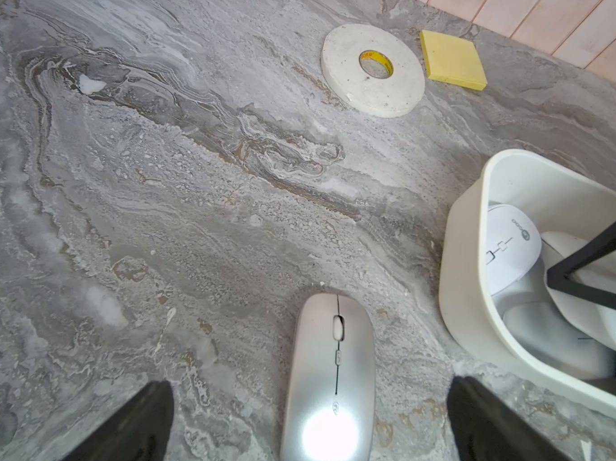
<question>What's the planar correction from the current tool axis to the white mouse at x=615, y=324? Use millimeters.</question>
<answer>Right by 210 mm, down by 67 mm.</answer>
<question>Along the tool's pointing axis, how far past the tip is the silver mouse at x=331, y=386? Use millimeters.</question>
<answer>57 mm.</answer>
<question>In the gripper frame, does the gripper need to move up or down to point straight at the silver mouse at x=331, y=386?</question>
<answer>Down.</answer>
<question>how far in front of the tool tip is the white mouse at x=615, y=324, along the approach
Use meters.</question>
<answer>0.092 m.</answer>
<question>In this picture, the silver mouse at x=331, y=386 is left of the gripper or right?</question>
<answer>Right.</answer>
